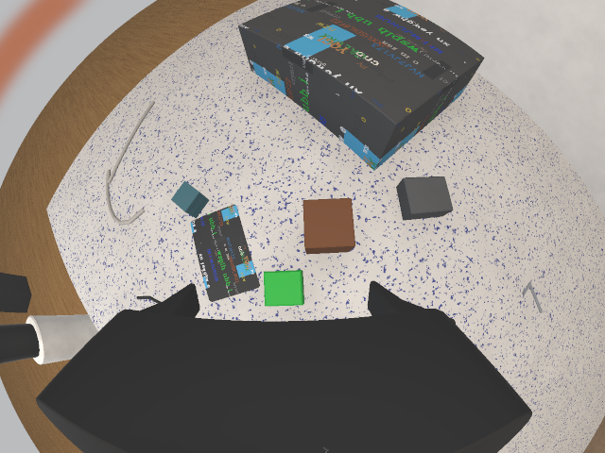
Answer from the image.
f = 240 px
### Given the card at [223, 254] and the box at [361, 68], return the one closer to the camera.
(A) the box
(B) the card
(A) the box

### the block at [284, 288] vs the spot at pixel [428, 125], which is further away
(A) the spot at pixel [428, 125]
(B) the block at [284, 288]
(A) the spot at pixel [428, 125]

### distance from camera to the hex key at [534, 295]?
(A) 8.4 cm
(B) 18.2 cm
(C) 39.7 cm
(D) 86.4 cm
(B) 18.2 cm

